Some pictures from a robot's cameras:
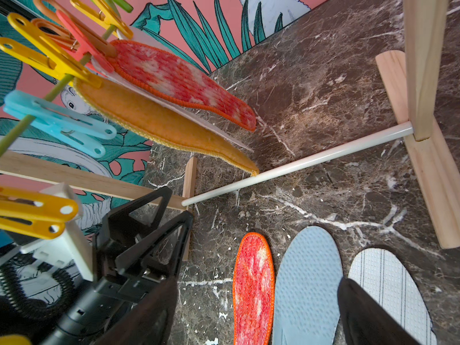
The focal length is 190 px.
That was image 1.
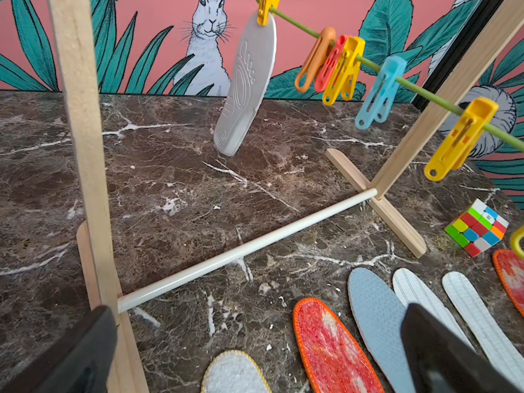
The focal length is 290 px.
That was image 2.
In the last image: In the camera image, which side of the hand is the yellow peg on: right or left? right
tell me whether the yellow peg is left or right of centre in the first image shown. left
